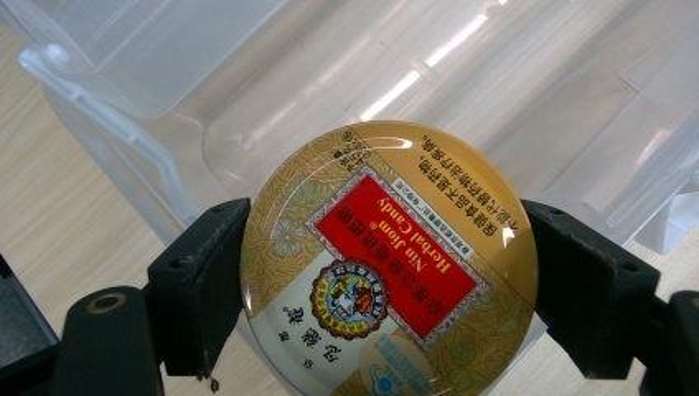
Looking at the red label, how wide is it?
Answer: about 0.014 m
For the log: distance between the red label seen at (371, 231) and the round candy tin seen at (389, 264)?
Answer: about 0.008 m
